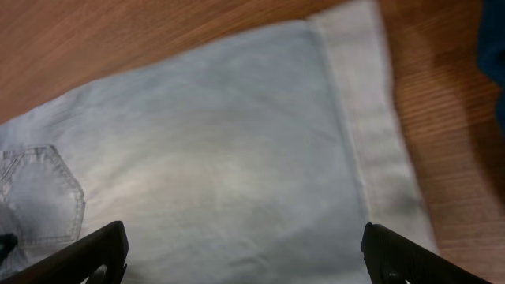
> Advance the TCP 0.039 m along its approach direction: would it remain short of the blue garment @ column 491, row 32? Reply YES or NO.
YES
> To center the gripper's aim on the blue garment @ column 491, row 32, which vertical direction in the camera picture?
Up
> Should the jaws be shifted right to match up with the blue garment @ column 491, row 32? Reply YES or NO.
YES
